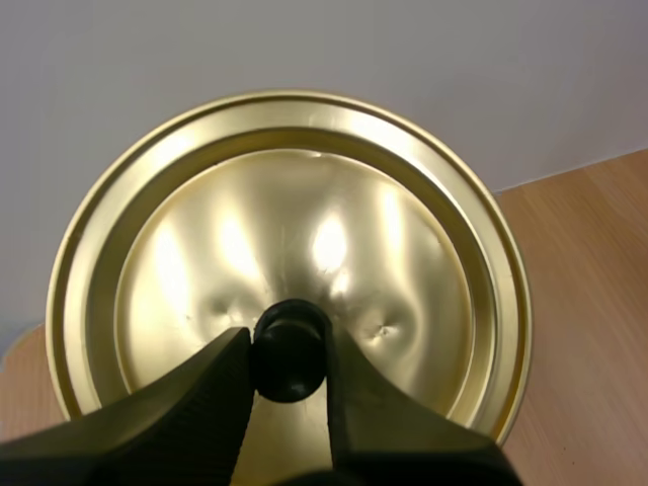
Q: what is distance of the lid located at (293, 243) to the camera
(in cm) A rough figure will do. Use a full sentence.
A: The lid located at (293, 243) is at a depth of 17 cm.
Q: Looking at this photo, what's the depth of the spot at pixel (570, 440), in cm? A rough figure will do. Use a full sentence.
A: In this image, the depth of the spot at pixel (570, 440) is roughly 33 cm.
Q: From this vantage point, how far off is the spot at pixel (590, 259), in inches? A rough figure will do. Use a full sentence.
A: The spot at pixel (590, 259) is at a depth of 16 in.
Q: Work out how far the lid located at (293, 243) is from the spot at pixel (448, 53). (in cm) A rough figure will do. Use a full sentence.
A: Going straight from the lid located at (293, 243) to the spot at pixel (448, 53) covers 18 cm.
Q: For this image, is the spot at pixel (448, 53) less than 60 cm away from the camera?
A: Yes.
